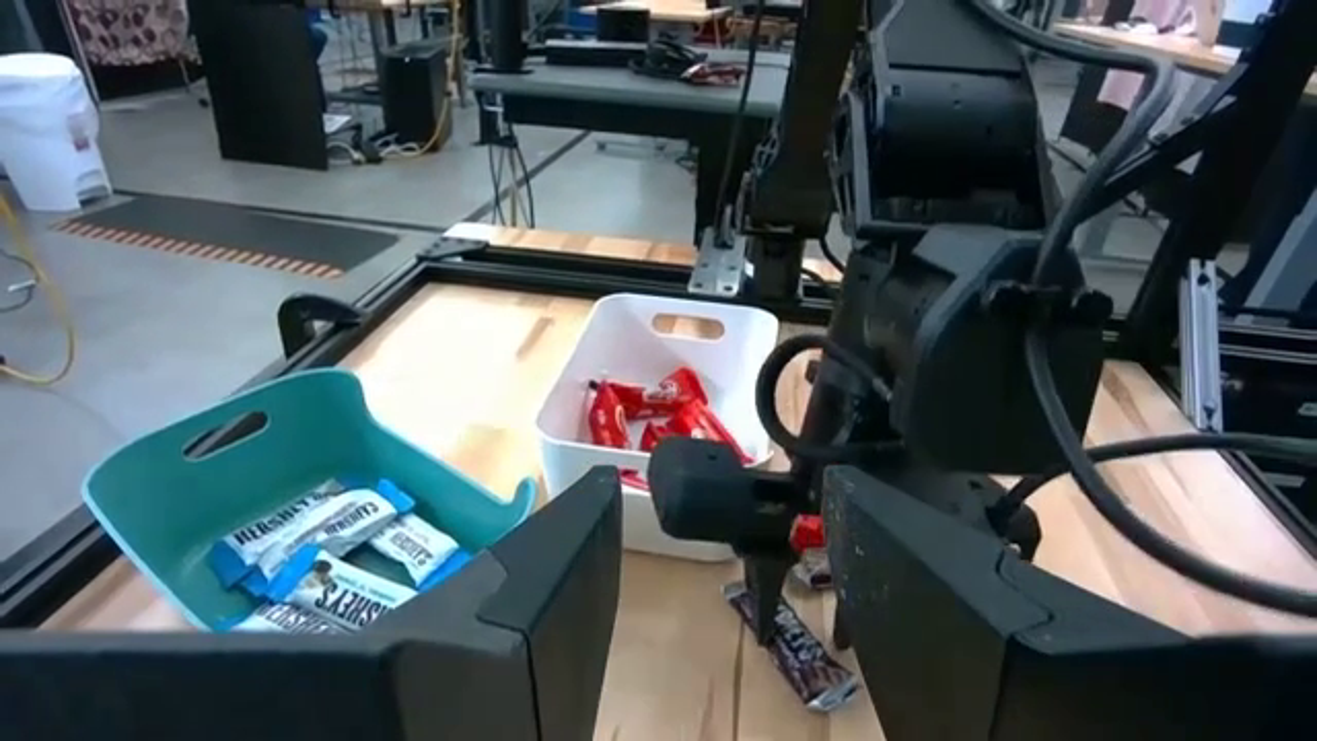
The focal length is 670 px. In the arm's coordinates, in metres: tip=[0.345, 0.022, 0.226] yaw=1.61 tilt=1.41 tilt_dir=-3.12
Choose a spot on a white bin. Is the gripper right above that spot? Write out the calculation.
White bin: at (690, 330)
Where the gripper would land: below the picture
Error right in the picture ~ 0.021 m
Error up in the picture ~ 0.404 m
Picture right, in the arm's axes = (cos(yaw), sin(yaw)) = (cos(1.61), sin(1.61)) = (-0.039, 0.999)
Picture up, in the arm's axes = (-sin(yaw), cos(yaw)) = (-0.999, -0.039)
Move = error right * picture right + error up * picture up = 0.021 * (-0.039, 0.999) + 0.404 * (-0.999, -0.039) = (-0.404, 0.005) m
Target = tip + move = (0.345, 0.022) + (-0.404, 0.005) = (-0.059, 0.027) m
Distance to move = sqrt((-0.404)**2 + 0.005**2) = 0.404 m
Lined up (within 0.02 m)? 0.404 >= 0.02, so no
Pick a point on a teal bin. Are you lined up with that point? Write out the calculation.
Teal bin: at (225, 466)
Where the gripper would land: below the picture
Error right in the picture ~ -0.252 m
Error up in the picture ~ 0.222 m
Picture right, in the arm's axes = (cos(yaw), sin(yaw)) = (cos(1.61), sin(1.61)) = (-0.039, 0.999)
Picture up, in the arm's axes = (-sin(yaw), cos(yaw)) = (-0.999, -0.039)
Move = error right * picture right + error up * picture up = -0.252 * (-0.039, 0.999) + 0.222 * (-0.999, -0.039) = (-0.212, -0.260) m
Target = tip + move = (0.345, 0.022) + (-0.212, -0.260) = (0.133, -0.238) m
Distance to move = sqrt((-0.212)**2 + (-0.260)**2) = 0.335 m
Lined up (within 0.02 m)? 0.335 >= 0.02, so no
